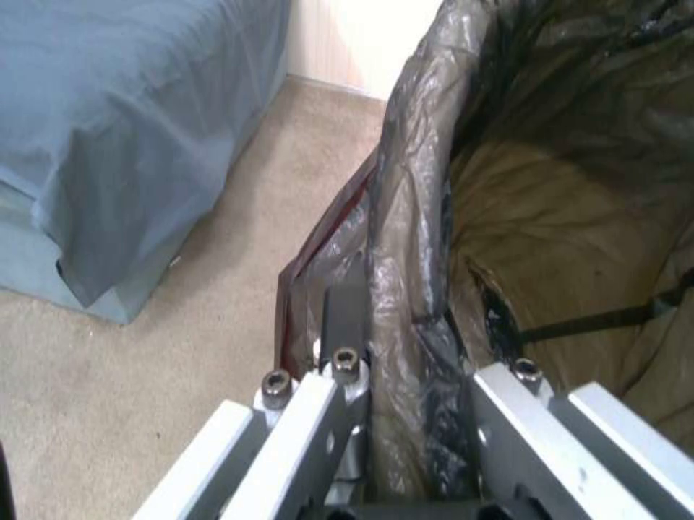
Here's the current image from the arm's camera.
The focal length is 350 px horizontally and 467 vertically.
The camera is separated from point (37, 288) by 51.0 cm.
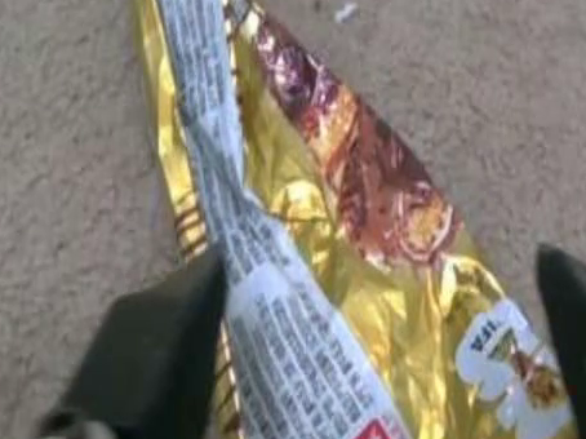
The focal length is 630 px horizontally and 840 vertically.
The camera is separated from point (287, 107) by 18.4 cm.
